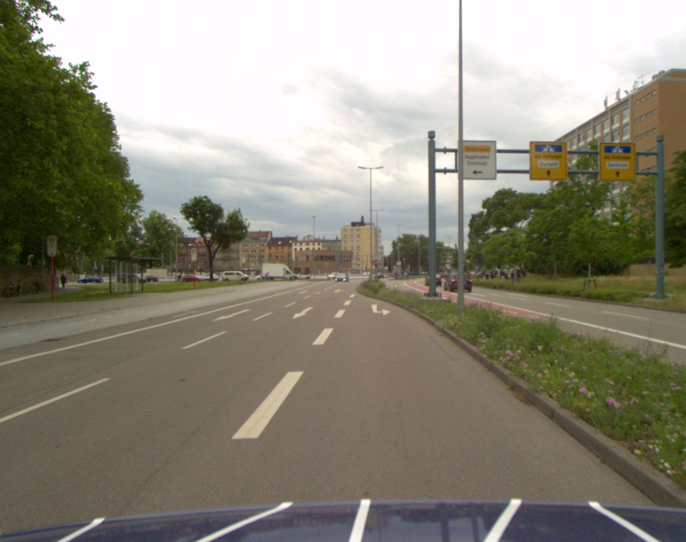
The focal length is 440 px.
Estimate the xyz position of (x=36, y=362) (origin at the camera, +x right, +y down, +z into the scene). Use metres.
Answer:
(-6.64, 1.99, 10.05)

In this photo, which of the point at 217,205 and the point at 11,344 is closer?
the point at 11,344

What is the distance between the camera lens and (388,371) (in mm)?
7606

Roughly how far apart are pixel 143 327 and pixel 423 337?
10421 millimetres

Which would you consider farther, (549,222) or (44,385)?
(549,222)

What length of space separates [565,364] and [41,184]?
86.2ft

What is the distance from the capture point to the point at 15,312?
19805 millimetres

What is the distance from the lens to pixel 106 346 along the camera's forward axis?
12.0m

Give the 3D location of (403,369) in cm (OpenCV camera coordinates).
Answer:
(109, 171, 766)

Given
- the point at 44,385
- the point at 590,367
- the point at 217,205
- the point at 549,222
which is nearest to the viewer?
the point at 590,367

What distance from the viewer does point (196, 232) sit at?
57363 millimetres

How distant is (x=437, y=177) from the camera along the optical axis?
19.6 m

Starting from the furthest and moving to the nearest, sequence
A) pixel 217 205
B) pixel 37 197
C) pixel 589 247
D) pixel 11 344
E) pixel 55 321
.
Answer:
pixel 217 205
pixel 589 247
pixel 37 197
pixel 55 321
pixel 11 344

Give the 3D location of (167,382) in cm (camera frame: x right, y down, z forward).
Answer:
(-289, 185, 755)

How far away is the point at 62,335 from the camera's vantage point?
1464 cm

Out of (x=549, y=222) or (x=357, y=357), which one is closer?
(x=357, y=357)

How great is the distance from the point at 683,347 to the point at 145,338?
1373cm

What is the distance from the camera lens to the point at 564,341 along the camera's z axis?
8510mm

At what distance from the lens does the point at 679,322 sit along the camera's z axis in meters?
14.2

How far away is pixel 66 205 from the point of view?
971 inches

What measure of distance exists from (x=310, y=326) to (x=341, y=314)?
337cm

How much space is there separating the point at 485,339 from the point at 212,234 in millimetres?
53223

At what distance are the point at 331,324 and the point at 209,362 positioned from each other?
6218 millimetres
